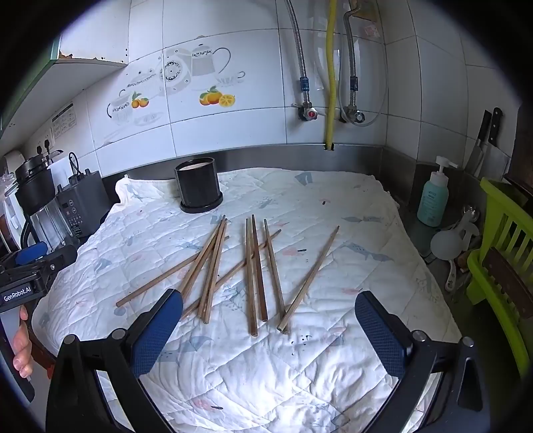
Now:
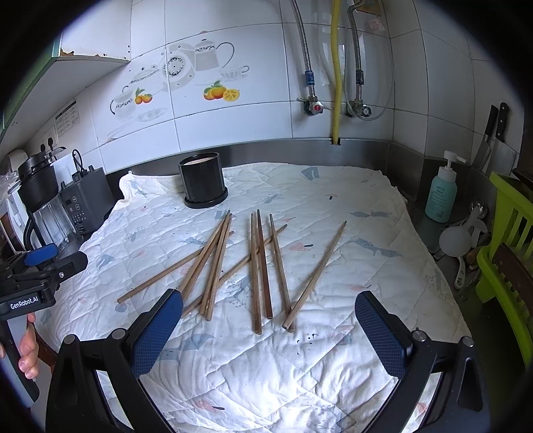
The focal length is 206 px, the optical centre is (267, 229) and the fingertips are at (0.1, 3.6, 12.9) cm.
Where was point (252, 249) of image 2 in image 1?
[247, 254]
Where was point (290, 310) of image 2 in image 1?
[284, 313]
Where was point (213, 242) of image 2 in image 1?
[209, 247]
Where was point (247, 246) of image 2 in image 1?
[242, 251]
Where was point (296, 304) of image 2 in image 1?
[291, 307]
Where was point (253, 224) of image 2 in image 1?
[248, 229]
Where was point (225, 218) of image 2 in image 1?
[220, 223]
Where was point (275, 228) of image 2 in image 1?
[269, 233]
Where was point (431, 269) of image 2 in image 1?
[422, 272]
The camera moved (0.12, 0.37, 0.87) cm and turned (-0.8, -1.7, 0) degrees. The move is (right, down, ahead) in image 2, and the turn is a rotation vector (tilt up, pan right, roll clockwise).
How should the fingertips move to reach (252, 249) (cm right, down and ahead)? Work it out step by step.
In image 1: (247, 254)
Lens distortion: small
With the camera's turn undone = (247, 254) rotated by (0.8, 1.7, 0) degrees = (253, 251)
Disparity in y = 251 - 249 = 2 px, too small to triangulate
Depth ≈ 28.3 cm
Right of the camera = (x - centre x) · depth / focal length = (252 - 267) · 28.3 / 206 = -2.1 cm
Down from the camera = (y - centre y) · depth / focal length = (249 - 229) · 28.3 / 206 = 2.7 cm
From the fingertips = (right, down, depth) - fingertips = (-2.1, 2.7, 28.3) - (0.1, 3.6, 12.9) = (-2.2, -0.9, 15.4) cm
Would closing now pinch that exact spot? no
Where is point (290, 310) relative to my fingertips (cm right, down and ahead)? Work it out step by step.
In image 1: (284, 313)
Lens distortion: small
With the camera's turn undone = (284, 313) rotated by (0.8, 1.7, 0) degrees = (290, 310)
Disparity in x = 290 - 290 = 0 px, too small to triangulate
Depth ≈ 20.3 cm
Right of the camera ≈ 2.4 cm
Down from the camera ≈ 8.5 cm
From the fingertips = (right, down, depth) - fingertips = (2.4, 8.5, 20.3) - (0.1, 3.6, 12.9) = (2.3, 4.9, 7.4) cm
Would closing now pinch that exact spot? no
